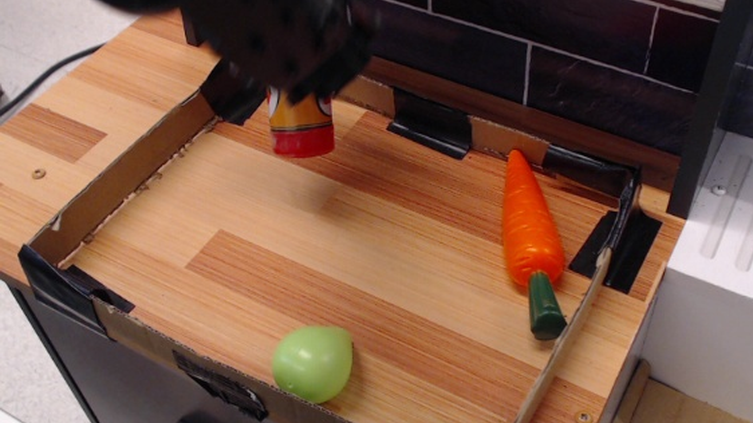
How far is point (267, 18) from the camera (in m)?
0.239
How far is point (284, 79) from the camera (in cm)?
27.3
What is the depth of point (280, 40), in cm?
25.3
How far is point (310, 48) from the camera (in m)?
0.267
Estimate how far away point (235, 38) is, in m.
0.237
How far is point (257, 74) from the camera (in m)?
0.260
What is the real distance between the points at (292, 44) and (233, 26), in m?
0.029
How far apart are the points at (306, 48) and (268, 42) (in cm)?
1.9
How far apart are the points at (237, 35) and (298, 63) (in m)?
0.035
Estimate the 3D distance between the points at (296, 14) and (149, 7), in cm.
5.5
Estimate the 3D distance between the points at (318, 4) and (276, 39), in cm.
1.7
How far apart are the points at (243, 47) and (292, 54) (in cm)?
2.3
